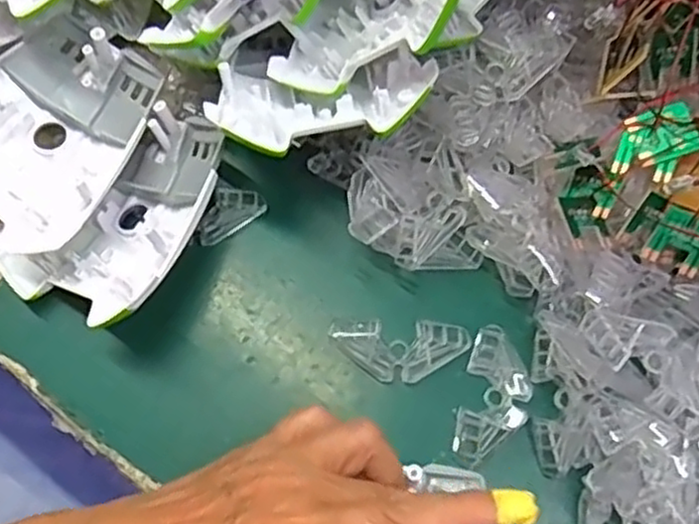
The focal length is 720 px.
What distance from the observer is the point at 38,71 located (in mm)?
355

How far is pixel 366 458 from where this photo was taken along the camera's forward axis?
0.28 metres

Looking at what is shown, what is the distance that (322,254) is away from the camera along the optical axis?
1.198 feet

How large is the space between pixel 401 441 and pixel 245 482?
0.09 meters

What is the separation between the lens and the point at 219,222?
0.36 m

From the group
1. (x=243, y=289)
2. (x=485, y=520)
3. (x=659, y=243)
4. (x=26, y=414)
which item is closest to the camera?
(x=485, y=520)

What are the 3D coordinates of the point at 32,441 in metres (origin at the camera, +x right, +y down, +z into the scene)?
(-0.312, 0.176, 0.704)

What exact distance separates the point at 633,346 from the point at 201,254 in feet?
0.68

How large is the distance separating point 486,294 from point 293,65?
0.15 metres

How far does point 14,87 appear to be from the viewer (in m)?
0.35

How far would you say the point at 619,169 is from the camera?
0.31m

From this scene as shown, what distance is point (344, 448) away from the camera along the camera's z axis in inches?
11.04

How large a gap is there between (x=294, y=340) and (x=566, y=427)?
13.1 cm

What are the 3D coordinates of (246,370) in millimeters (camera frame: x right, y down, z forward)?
(-49, 51, 339)

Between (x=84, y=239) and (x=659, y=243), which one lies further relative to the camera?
(x=84, y=239)

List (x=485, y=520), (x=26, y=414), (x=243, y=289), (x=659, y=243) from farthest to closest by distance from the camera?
1. (x=26, y=414)
2. (x=243, y=289)
3. (x=659, y=243)
4. (x=485, y=520)

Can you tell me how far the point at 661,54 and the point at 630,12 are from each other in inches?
1.12

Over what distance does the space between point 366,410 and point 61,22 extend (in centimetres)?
24.5

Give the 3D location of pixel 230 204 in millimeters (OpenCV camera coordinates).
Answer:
(-60, -29, 363)

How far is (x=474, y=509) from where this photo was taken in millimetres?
248

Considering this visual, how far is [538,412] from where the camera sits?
1.099 ft

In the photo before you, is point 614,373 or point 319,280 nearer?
point 614,373

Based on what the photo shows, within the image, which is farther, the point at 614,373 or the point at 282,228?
the point at 282,228
